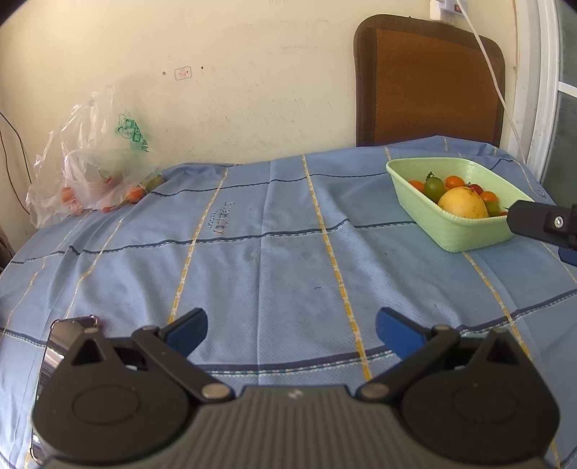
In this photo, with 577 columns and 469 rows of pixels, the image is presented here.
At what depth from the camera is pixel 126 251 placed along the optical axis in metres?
0.306

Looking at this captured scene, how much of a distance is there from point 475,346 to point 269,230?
267 mm

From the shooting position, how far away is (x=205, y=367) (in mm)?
182

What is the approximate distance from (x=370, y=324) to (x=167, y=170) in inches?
19.70

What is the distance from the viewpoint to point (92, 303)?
0.231 m

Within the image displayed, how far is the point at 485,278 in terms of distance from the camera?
22.5 cm

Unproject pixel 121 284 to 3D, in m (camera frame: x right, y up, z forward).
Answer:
(-0.197, -0.041, 0.257)

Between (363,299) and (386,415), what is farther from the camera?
(363,299)

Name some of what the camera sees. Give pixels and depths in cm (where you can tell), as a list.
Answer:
- bench (274, 260): 27.5 cm
- clear plastic bag (90, 173)

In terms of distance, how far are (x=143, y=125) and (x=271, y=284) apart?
451 mm

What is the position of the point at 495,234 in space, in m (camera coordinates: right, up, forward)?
(0.223, 0.015, 0.238)

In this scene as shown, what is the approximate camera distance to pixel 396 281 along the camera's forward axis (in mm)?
231

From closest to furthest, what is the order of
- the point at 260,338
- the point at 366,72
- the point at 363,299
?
the point at 260,338 → the point at 363,299 → the point at 366,72

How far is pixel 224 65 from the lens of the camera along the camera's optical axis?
0.396 m

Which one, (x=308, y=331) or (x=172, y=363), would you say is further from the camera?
(x=308, y=331)

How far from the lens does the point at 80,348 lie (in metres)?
0.064

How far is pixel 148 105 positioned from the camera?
0.422 m

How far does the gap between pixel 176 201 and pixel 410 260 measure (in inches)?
14.49
